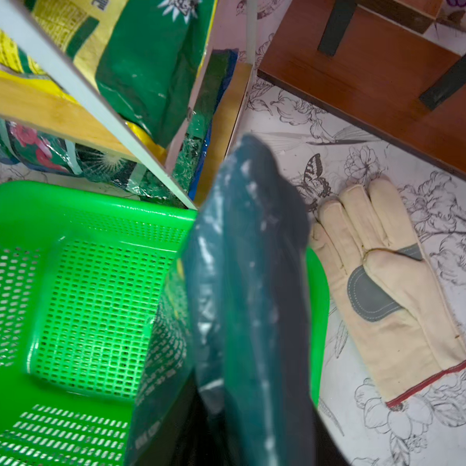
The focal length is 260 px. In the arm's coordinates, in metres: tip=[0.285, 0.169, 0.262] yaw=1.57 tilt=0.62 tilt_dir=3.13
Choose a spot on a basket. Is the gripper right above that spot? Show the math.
Basket: pixel (22, 390)
Where the gripper would land: (244, 301)
Error right in the image ≈ -0.271 m
Error up in the image ≈ -0.099 m
Image right, in the arm's axes = (cos(yaw), sin(yaw)) = (cos(1.57), sin(1.57)) = (0.001, 1.000)
Image up, in the arm's axes = (-sin(yaw), cos(yaw)) = (-1.000, 0.001)
Move = error right × image right + error up × image up = -0.271 × (0.001, 1.000) + (-0.099) × (-1.000, 0.001) = (0.099, -0.271) m
Target = tip + move = (0.285, 0.169) + (0.099, -0.271) = (0.384, -0.102) m
Distance to move = √(0.099² + (-0.271)²) = 0.289 m
Lined up (within 0.02 m)? 0.289 ≥ 0.02, so no
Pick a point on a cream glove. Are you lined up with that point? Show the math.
Cream glove: pixel (385, 288)
Where the gripper would land: (244, 301)
Error right in the image ≈ 0.182 m
Error up in the image ≈ 0.017 m
Image right, in the arm's axes = (cos(yaw), sin(yaw)) = (cos(1.57), sin(1.57)) = (0.001, 1.000)
Image up, in the arm's axes = (-sin(yaw), cos(yaw)) = (-1.000, 0.001)
Move = error right × image right + error up × image up = 0.182 × (0.001, 1.000) + 0.017 × (-1.000, 0.001) = (-0.017, 0.182) m
Target = tip + move = (0.285, 0.169) + (-0.017, 0.182) = (0.268, 0.351) m
Distance to move = √((-0.017)² + 0.182²) = 0.183 m
Lined up (within 0.02 m)? 0.183 ≥ 0.02, so no
